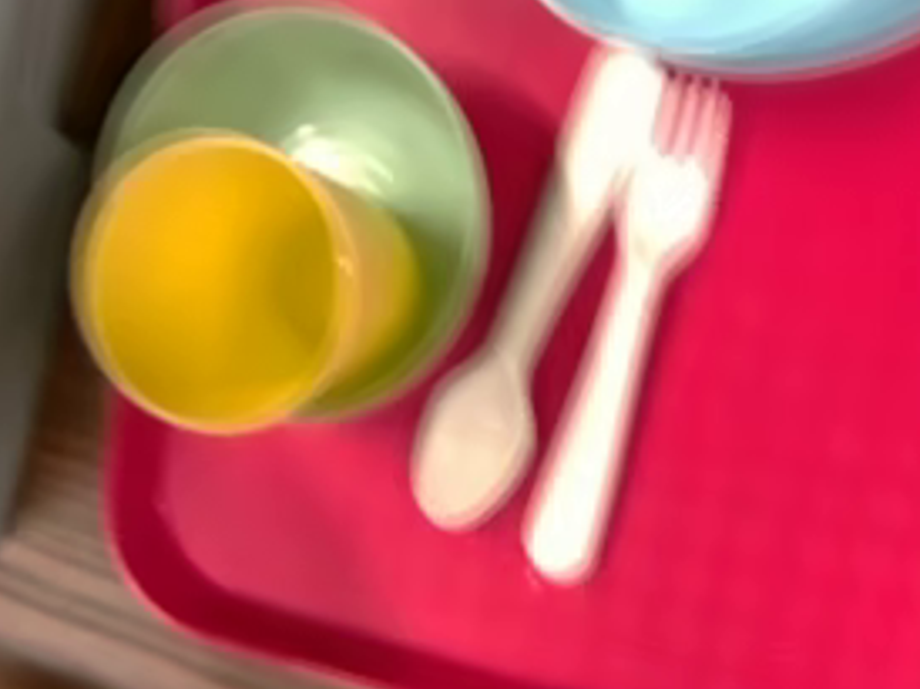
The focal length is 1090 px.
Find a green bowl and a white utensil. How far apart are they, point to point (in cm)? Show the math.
Green bowl: pixel (290, 75), depth ≈ 33.7 cm
White utensil: pixel (669, 199), depth ≈ 33.1 cm
Difference across the image ≈ 12.3 cm
Depth difference = 33.7 − 33.1 = 0.6 cm
Distance = √(difference across the image² + depth difference²) = √(12.3² + 0.6²) = 12.3 cm
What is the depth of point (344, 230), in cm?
27.1
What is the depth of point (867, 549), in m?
0.335
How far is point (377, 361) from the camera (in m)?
0.303
